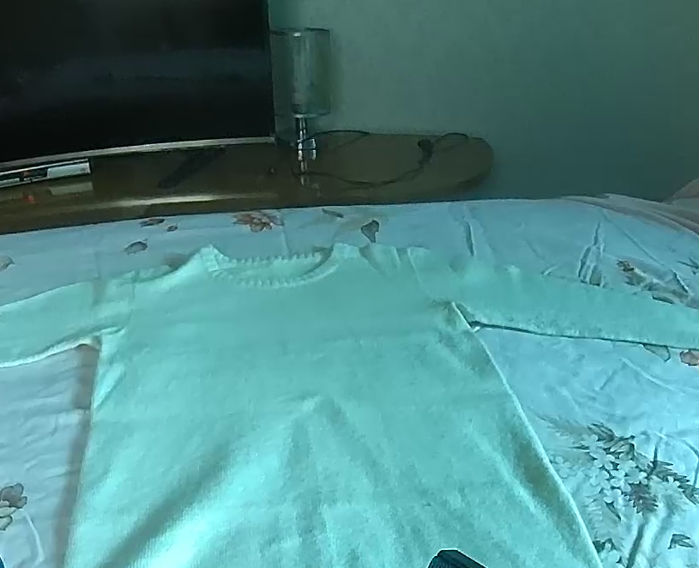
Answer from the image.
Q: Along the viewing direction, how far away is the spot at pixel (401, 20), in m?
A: Approx. 1.47 metres.
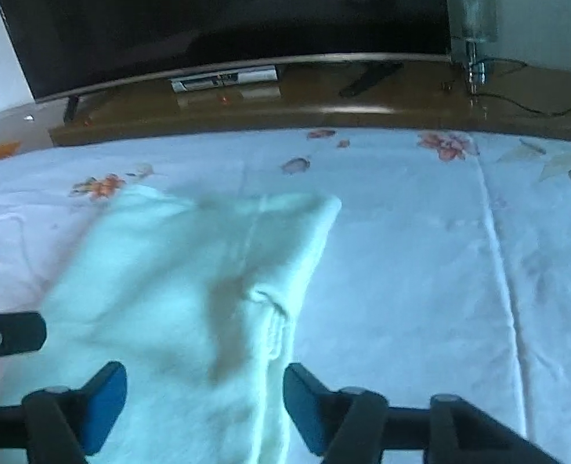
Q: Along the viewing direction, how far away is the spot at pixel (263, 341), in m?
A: Approx. 0.21 metres.
